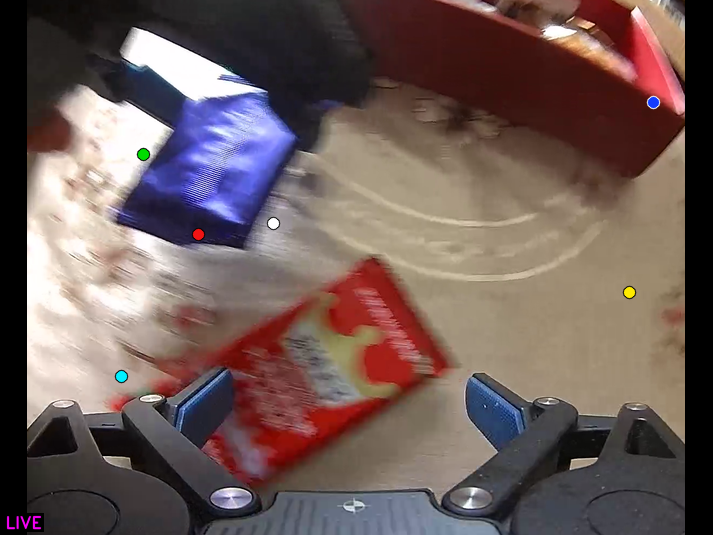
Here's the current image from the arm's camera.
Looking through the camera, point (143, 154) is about 19.7 cm away.
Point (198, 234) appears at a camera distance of 14.8 cm.
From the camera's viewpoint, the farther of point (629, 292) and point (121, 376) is point (629, 292).
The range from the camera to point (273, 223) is 18.5 cm.
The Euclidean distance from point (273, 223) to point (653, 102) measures 24.1 cm.
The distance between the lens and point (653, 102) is 19.0 cm.
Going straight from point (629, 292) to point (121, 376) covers 25.8 cm.
